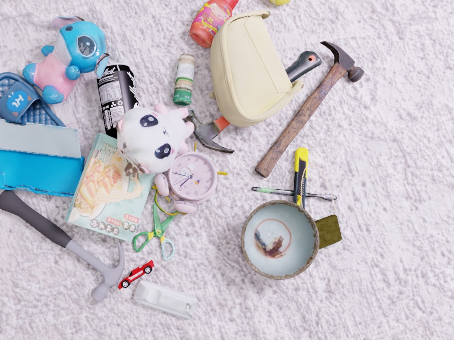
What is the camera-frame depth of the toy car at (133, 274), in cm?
97.1
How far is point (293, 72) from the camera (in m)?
1.006
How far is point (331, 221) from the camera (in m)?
0.974
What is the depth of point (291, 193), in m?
1.010
